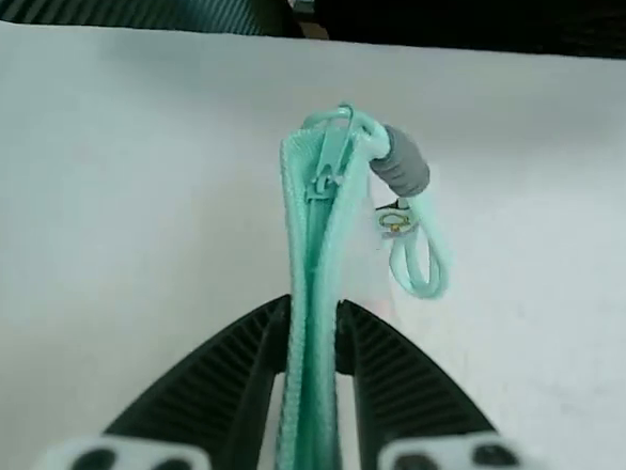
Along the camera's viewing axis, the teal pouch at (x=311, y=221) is 6 inches out.
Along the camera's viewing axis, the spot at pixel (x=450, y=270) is 13 inches out.
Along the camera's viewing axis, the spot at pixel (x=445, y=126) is 15 inches out.
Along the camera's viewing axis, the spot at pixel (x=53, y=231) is 17 inches out.
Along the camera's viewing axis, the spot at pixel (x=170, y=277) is 15 inches out.
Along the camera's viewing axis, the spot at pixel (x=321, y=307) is 5 inches out.
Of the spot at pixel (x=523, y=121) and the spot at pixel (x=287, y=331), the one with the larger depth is the spot at pixel (x=523, y=121).
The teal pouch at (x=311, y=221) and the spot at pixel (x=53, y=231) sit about 14 inches from each other.
